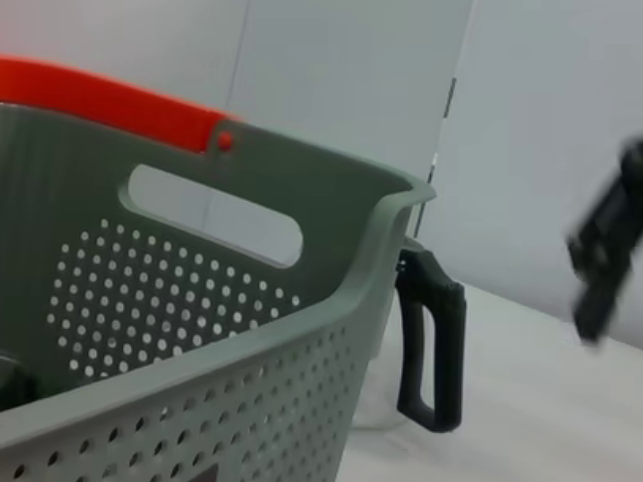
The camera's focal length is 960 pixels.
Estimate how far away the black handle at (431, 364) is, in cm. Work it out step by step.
True size ≈ 10.9 cm
Edges: (431, 253), (431, 430)
Apparent size = 430 − 253 = 177 px
Distance = focal length × true size / apparent size = 960 × 10.9 / 177 = 59.1 cm
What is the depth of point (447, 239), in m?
1.033
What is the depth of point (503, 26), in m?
0.992
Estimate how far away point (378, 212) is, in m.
0.356
